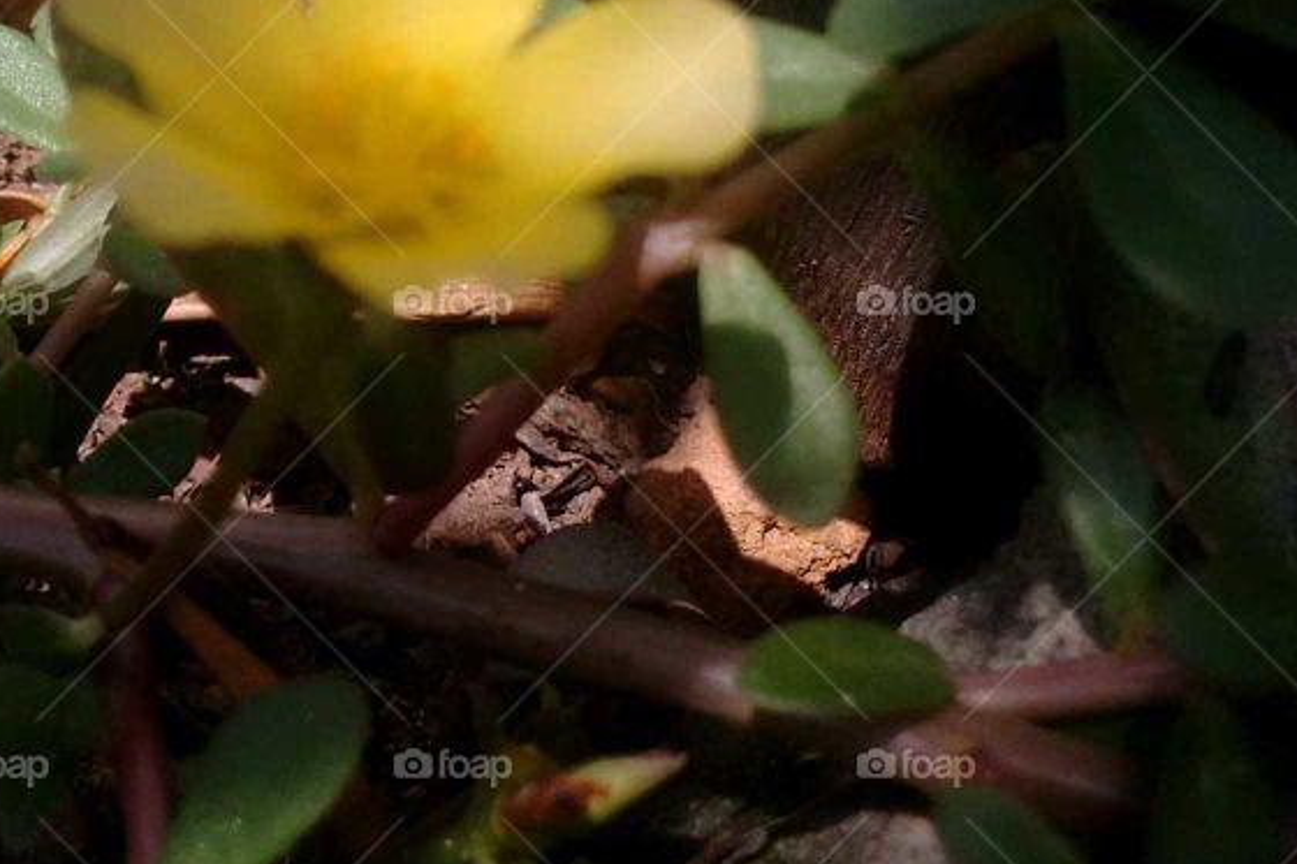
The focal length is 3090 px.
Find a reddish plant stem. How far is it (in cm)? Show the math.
Location: (695, 232)
Opposite edges: (376, 529), (1041, 15)
Size in pixels = sqrt((1041 - 376)^2 + (529 - 15)^2) = 840 px
True size ≈ 3.3 cm
Depth = focal length * true size / size in pixels = 3090 * 3.3 / 840 = 12.1 cm
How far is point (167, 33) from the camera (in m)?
0.12
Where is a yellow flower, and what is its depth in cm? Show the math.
Location: (387, 56)
Opposite edges: (61, 15), (756, 103)
Size in pixels = sqrt((756 - 61)^2 + (103 - 15)^2) = 701 px
True size ≈ 2.7 cm
Depth = focal length * true size / size in pixels = 3090 * 2.7 / 701 = 11.9 cm
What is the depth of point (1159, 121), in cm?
11.6
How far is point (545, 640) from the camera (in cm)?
13.4
